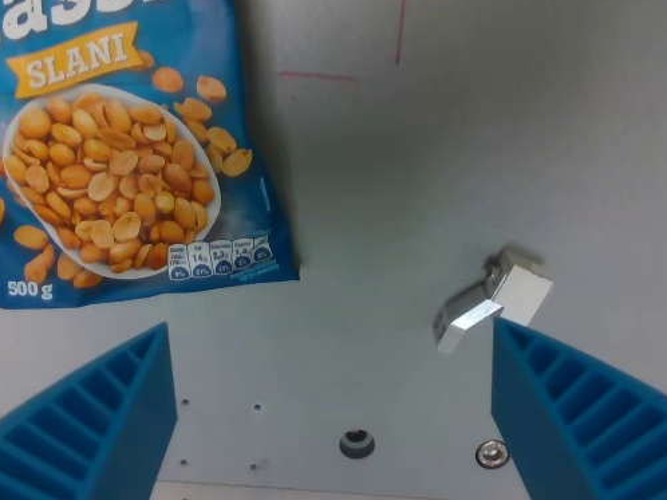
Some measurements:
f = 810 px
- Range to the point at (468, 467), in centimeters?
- About 41.4 cm.
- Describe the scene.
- A blue bag of peanuts lies at the upper left of a grey surface with a few red lines and small holes. To the right is a small metallic and white object, and a small round metal ring sits near the bottom. Two blue ridged gripper fingers reach in from the lower corners.
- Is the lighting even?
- No, the upper part of the surface is darker and shadowed, while the lower part is brighter.
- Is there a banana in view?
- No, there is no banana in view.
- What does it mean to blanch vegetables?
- Boil briefly, then cool in ice water
